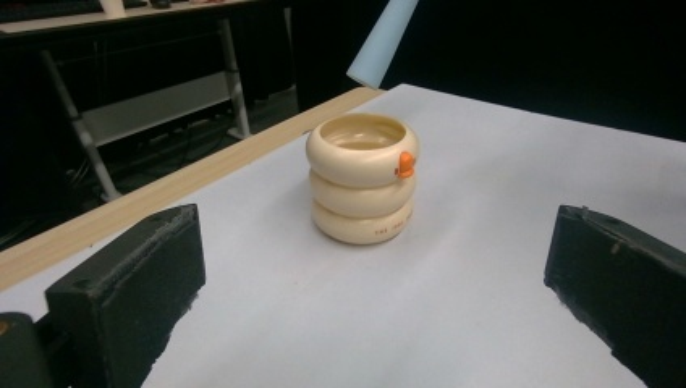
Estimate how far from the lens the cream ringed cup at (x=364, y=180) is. 29.0 cm or so.
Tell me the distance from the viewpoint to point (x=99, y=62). I'd estimate 142.7 cm.
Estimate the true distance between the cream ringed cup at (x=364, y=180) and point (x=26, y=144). ~132.5 cm
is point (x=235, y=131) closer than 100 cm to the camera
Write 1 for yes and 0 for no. 0
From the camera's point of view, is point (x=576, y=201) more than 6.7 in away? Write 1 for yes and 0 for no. 1
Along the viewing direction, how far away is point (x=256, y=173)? Close to 45.0 cm.
